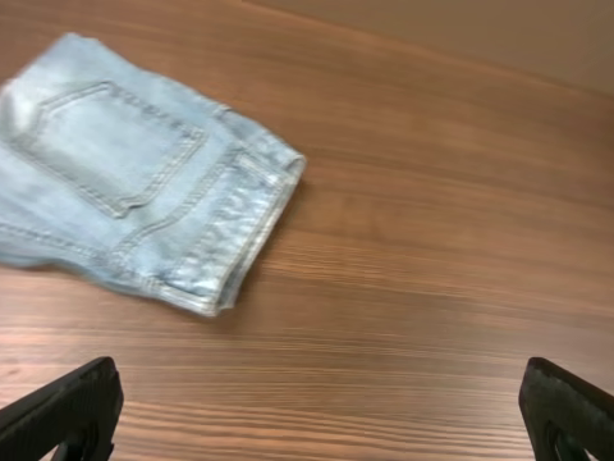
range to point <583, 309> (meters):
0.46
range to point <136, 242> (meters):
0.32
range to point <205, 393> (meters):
0.34
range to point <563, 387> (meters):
0.08
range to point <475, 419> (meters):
0.38
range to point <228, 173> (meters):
0.39
